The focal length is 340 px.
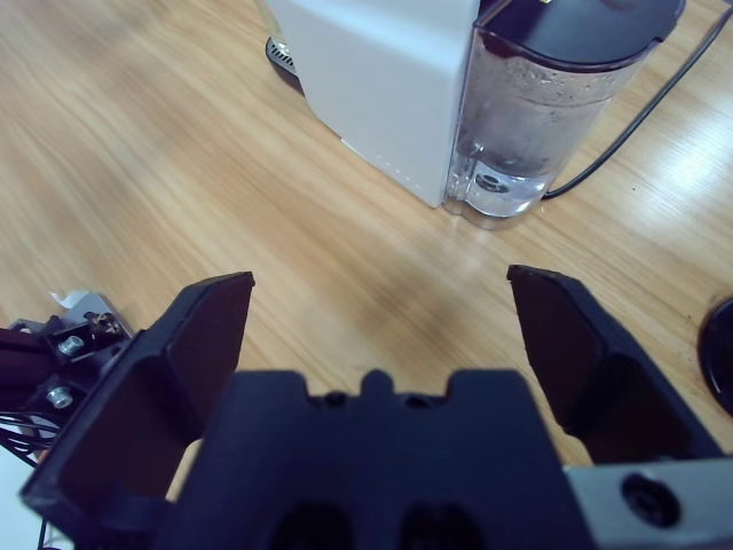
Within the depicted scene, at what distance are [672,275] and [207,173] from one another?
442mm

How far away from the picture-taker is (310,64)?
0.277 m

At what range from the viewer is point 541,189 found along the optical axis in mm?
251

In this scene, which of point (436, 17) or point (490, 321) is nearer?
point (436, 17)

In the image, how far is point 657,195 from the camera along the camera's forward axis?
300 mm

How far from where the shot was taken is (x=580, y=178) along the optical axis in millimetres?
308

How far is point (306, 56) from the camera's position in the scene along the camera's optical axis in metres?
0.273

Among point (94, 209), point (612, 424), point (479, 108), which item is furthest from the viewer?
point (94, 209)

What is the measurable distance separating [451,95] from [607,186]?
203 millimetres

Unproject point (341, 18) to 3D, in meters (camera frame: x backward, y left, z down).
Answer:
(-0.208, 0.021, -0.168)

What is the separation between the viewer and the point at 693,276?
0.278 m

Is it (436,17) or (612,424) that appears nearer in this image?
(612,424)

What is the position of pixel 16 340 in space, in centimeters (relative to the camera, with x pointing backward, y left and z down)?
(-24.3, 26.6, 3.6)

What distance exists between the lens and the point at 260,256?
321 mm

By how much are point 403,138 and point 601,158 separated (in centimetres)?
19.3

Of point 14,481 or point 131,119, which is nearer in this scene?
point 14,481

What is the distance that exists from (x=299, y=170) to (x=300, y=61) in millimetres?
93

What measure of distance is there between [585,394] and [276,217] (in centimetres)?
30.5

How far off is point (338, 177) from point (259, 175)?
0.269ft

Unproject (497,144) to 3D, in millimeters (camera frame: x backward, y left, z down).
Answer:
(-209, -75, -90)

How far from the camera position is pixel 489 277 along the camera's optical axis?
295 mm

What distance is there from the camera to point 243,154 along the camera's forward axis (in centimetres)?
35.6

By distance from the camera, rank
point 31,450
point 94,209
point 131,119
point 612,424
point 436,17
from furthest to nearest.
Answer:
point 131,119, point 94,209, point 31,450, point 436,17, point 612,424
